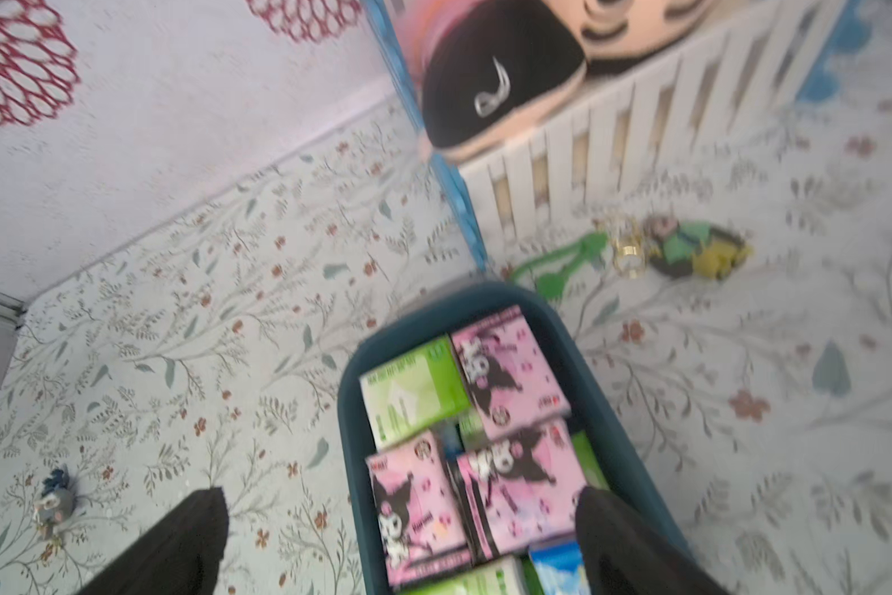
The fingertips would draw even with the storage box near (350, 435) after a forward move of 132 mm.
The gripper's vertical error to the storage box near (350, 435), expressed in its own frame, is 109 mm down.
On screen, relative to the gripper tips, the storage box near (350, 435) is higher.
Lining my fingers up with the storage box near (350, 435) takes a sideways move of 36 mm left.
